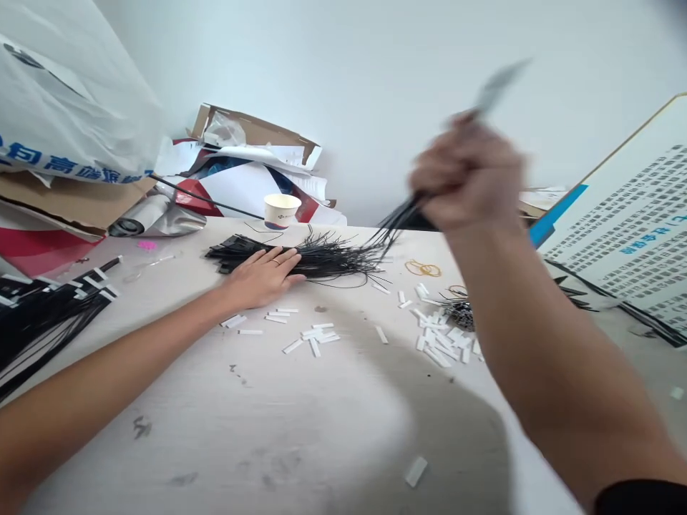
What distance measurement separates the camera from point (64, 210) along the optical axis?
17.8 centimetres

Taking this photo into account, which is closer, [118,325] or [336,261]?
[118,325]

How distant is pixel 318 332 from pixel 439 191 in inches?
9.44

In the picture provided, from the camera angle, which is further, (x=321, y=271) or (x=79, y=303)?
(x=321, y=271)

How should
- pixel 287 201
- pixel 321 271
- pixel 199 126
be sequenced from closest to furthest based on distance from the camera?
pixel 321 271 < pixel 287 201 < pixel 199 126

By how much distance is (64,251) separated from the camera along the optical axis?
0.215m

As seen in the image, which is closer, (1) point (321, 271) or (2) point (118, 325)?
(2) point (118, 325)

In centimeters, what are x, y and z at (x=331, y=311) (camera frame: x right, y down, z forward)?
(-1.8, 10.3, 34.3)

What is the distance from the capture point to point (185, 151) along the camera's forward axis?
0.641 metres

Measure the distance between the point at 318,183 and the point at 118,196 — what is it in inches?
29.09

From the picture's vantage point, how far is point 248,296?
0.872 ft

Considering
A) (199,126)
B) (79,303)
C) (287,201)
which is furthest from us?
(199,126)

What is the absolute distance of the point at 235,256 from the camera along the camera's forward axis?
0.351m

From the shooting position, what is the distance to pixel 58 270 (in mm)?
211

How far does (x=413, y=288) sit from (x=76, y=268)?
0.544 metres

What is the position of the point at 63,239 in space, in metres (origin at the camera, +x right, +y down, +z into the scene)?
(-0.372, -0.034, 0.210)

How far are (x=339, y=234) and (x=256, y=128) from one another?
70.0 centimetres

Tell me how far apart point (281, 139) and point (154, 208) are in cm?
70.6

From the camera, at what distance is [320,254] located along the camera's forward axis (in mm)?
436

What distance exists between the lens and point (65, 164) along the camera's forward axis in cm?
14.5

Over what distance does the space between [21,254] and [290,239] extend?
1.299 feet

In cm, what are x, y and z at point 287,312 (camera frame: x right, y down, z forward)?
(-7.4, 10.1, 31.0)

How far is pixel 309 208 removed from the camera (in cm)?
90.6
